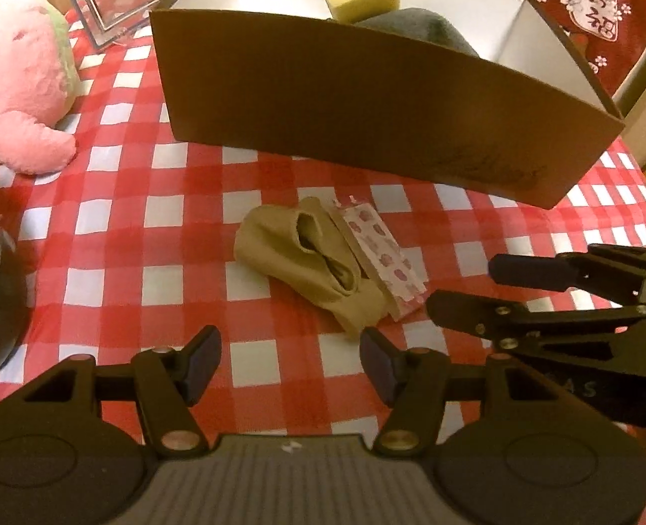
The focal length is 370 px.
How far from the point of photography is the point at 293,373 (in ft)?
0.692

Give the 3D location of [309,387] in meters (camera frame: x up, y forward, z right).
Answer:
(-0.072, 0.209, -0.007)

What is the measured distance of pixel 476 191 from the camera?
11.48 inches

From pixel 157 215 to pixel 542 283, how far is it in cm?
25.3

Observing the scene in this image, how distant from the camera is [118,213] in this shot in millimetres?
236

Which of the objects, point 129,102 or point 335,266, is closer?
point 335,266

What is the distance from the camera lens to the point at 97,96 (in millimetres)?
283

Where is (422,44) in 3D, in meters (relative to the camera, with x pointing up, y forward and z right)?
(0.122, 0.180, 0.059)

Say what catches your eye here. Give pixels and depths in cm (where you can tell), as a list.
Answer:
- pink-patterned paper label (384, 252): 24.1 cm
- grey cloth (422, 27): 29.2 cm
- red cat cushion (587, 9)
- brown cardboard box (381, 109): 22.9 cm

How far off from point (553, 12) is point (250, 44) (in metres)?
0.389

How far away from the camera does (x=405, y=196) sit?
0.279 m

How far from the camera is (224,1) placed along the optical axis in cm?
29.5

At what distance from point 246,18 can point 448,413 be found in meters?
0.261

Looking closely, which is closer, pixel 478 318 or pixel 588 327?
pixel 588 327

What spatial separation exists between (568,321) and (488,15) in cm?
40.8

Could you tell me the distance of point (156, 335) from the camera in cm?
20.6

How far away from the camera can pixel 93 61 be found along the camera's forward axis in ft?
1.014

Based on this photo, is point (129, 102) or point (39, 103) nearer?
point (39, 103)
